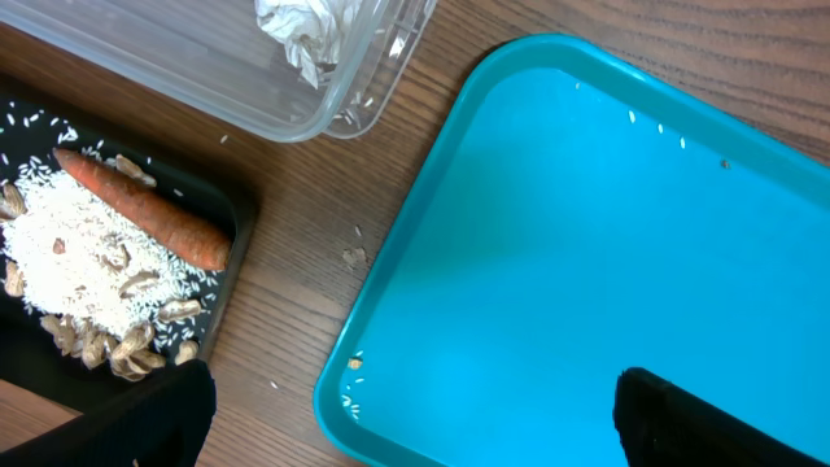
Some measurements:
more distant: the foil ball seen at <306, 33> or the black tray seen at <241, 214>: the black tray
the carrot seen at <143, 214> measured width: 2.4 cm
